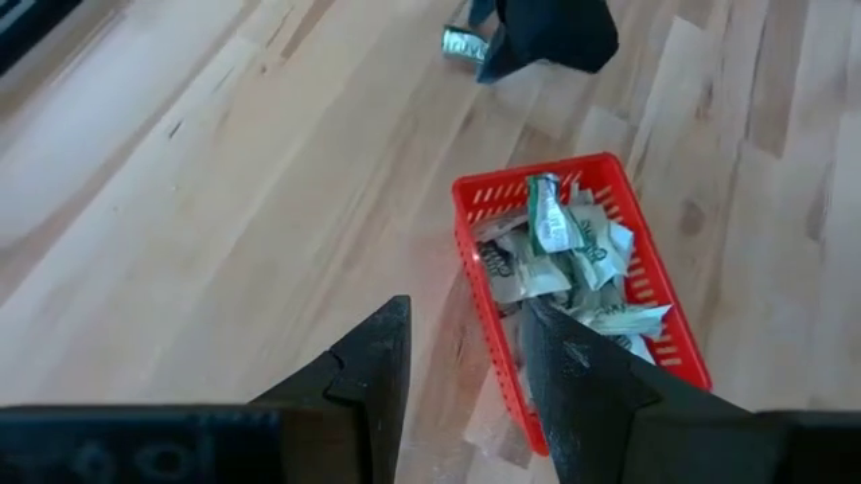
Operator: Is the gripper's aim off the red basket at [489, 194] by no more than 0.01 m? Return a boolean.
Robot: False
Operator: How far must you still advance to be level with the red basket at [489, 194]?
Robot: 16.3 cm.
